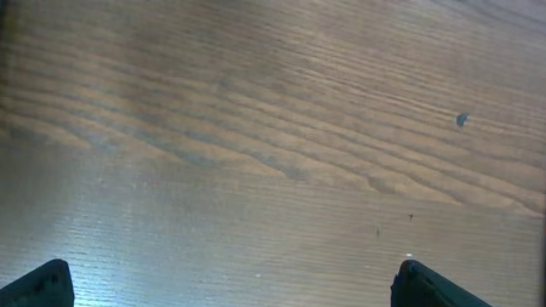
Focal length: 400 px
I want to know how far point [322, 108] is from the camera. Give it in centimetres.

Approximately 36.0 centimetres.

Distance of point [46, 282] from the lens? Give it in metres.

Approximately 0.081 metres.

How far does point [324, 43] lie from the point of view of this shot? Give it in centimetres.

Approximately 36.6 centimetres.

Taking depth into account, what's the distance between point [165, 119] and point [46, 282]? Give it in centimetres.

Approximately 24.0 centimetres.

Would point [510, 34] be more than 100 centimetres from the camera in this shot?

No.

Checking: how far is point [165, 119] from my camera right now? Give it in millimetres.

Approximately 312 millimetres.

